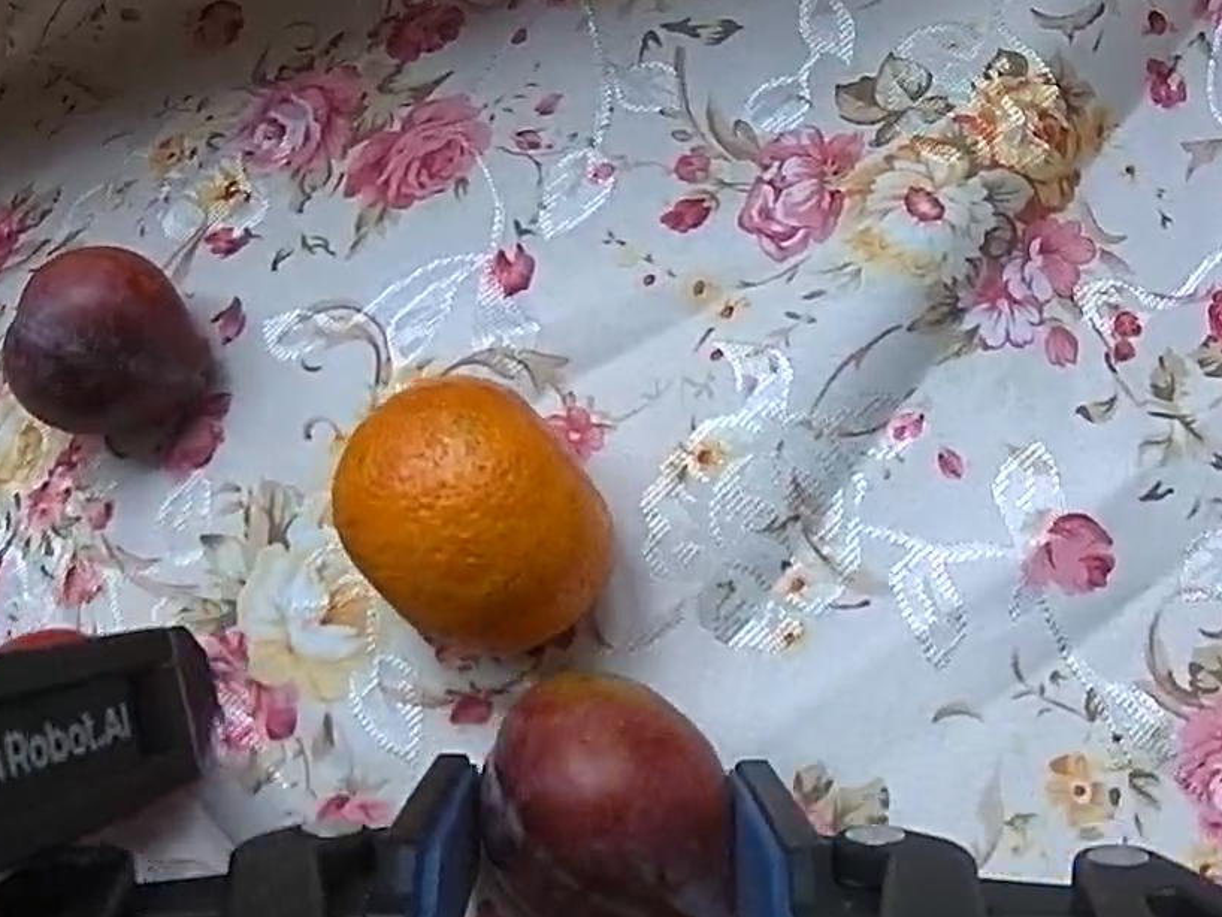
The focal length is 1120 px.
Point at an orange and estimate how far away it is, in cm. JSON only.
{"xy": [466, 514], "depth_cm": 15.3}
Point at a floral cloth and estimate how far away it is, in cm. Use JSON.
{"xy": [1080, 96], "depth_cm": 18.6}
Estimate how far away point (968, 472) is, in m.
0.178
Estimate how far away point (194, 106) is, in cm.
22.8
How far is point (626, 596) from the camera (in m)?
0.183
